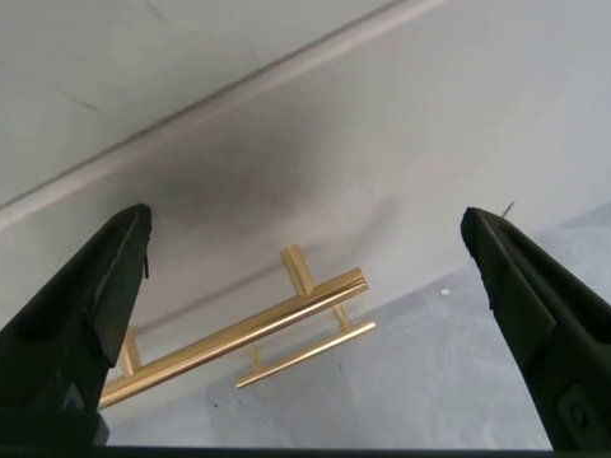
Need depth of the surface at x=330, y=387 from the camera.
(A) 62.9 cm (B) 92.2 cm
A

Report the depth value at the surface at x=433, y=297.
(A) 96.1 cm (B) 63.2 cm (C) 41.6 cm
B

Distance of the surface at x=378, y=410 from the lens?
(A) 127.6 cm (B) 60.2 cm
B

How far is the surface at x=376, y=381 from where the picture was taken?
(A) 22.6 cm (B) 13.7 cm (C) 61.6 cm (D) 37.3 cm
C

how far is the surface at x=433, y=297 from the surface at x=376, y=381 in real life
(A) 15.0 cm (B) 8.6 cm (C) 4.9 cm (D) 26.2 cm
A

need distance the surface at x=274, y=414 to the surface at x=330, y=387
(A) 9.8 cm (B) 20.3 cm
A

What's the distance from my viewpoint to the surface at x=247, y=429?
(A) 64.4 cm (B) 41.1 cm
A

